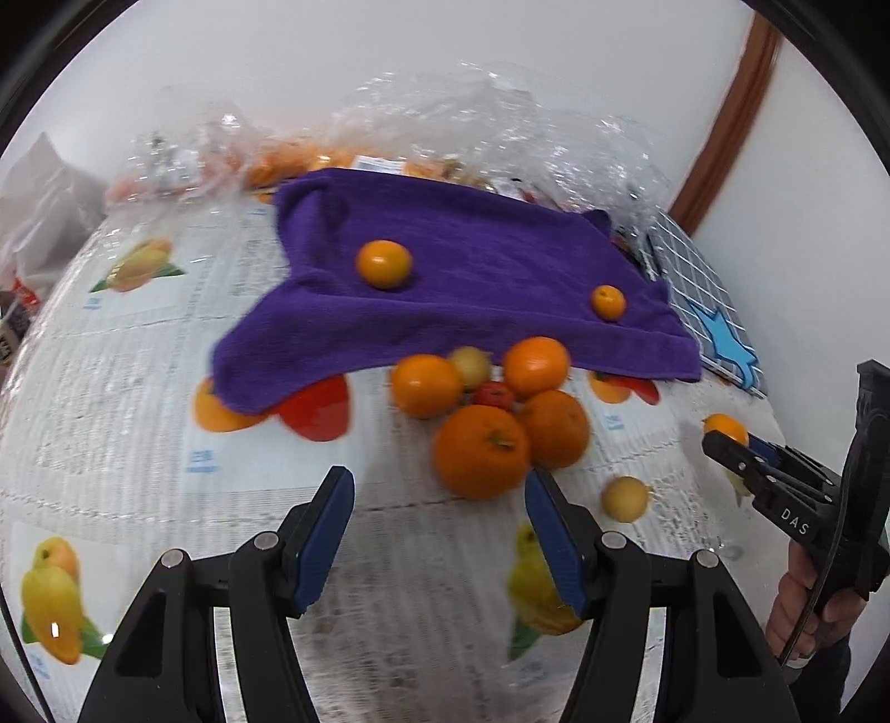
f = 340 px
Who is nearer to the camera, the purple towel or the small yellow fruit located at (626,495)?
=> Pretty sure it's the small yellow fruit.
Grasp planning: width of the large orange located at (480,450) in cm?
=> I'd put it at 4.1 cm.
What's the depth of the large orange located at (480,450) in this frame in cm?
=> The depth is 13.4 cm.
